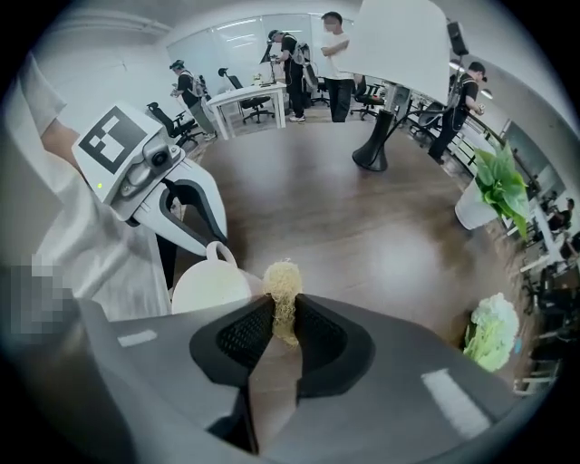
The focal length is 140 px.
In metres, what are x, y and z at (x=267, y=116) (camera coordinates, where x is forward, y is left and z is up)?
(2.413, 0.425, 2.353)

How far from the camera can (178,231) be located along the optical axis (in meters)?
0.123

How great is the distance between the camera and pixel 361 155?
0.966 ft

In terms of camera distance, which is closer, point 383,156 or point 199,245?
point 199,245

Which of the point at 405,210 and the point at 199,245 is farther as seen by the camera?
the point at 405,210

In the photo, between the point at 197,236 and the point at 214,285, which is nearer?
the point at 214,285

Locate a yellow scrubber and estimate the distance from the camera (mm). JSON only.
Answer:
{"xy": [282, 283], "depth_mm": 98}

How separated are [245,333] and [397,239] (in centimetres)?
25.7

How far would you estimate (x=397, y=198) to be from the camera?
0.797 ft

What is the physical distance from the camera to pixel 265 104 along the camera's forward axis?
2.389 m

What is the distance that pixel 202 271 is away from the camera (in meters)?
0.122

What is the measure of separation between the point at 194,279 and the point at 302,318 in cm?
11.1

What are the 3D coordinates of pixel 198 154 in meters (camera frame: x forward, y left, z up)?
(1.923, 1.505, 1.245)

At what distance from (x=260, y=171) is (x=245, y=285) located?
272 mm

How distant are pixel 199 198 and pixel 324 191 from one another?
0.217 m

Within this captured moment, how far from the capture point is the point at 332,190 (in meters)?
0.264

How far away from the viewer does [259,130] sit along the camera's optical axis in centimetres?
205.8

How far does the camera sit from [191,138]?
221.2 centimetres
